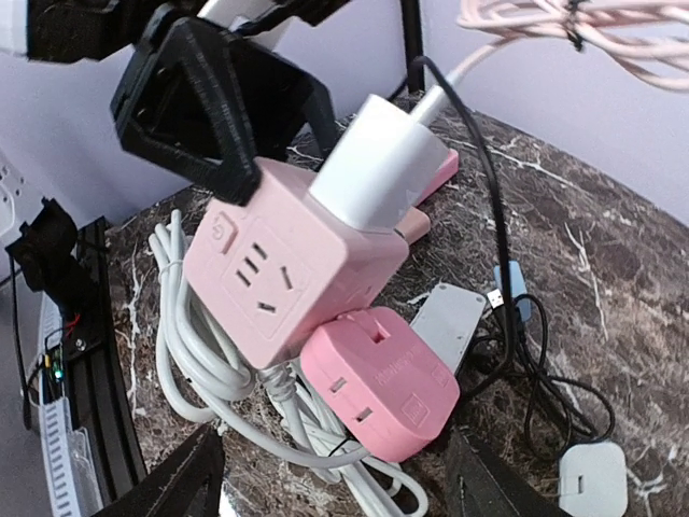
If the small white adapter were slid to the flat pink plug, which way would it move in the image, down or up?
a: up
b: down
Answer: a
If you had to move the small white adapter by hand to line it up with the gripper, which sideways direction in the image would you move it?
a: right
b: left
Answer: b
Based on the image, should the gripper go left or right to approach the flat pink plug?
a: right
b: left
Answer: a
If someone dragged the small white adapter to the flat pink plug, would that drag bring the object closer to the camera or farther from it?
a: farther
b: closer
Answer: b
